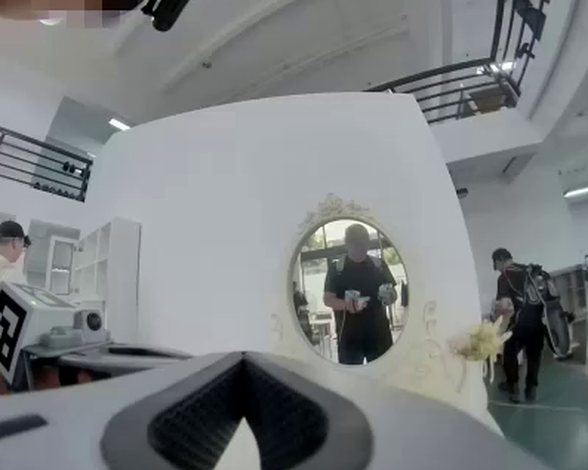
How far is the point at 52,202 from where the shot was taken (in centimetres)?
196.2

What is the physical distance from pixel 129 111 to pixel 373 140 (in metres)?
5.017

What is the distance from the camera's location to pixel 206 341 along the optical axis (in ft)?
3.405

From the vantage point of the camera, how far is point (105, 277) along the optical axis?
122.7cm

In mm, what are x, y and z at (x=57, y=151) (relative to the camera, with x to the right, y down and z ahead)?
(-3795, -1454, 2330)

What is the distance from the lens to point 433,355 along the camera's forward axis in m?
0.673

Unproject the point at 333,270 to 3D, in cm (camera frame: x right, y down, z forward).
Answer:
(16.1, 14.1, 89.4)

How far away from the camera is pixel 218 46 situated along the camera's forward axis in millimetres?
3319

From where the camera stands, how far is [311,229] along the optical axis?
0.948 meters

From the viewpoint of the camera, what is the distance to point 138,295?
137.4 cm

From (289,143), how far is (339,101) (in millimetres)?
337

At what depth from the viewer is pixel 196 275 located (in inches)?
46.10

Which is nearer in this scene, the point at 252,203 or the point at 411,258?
the point at 411,258

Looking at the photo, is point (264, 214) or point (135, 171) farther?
point (135, 171)

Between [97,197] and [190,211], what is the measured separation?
1959 mm

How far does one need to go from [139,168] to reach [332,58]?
4.236 metres

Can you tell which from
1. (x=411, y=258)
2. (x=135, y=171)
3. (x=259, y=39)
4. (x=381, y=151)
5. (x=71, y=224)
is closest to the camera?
(x=411, y=258)

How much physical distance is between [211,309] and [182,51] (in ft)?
15.907

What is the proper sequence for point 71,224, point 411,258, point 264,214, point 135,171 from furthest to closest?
1. point 71,224
2. point 135,171
3. point 264,214
4. point 411,258

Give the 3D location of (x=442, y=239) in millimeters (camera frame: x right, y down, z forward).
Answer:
(543, 12, 768)

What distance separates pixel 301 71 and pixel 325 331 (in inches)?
189.27

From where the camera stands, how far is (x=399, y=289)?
78.2 centimetres
